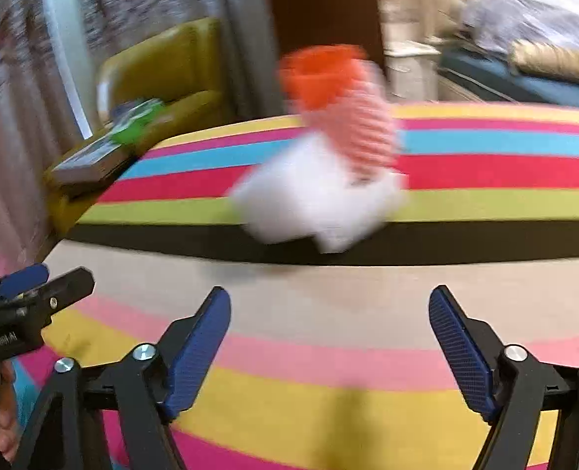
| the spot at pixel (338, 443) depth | 11.6 cm. |
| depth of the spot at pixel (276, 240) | 22.0 cm. |
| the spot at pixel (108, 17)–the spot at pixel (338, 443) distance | 232.3 cm. |
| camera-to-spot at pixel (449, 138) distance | 29.6 cm. |
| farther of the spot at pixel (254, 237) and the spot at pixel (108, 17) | The spot at pixel (108, 17). |
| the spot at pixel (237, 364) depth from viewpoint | 16.3 cm. |
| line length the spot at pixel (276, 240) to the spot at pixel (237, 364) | 9.3 cm. |
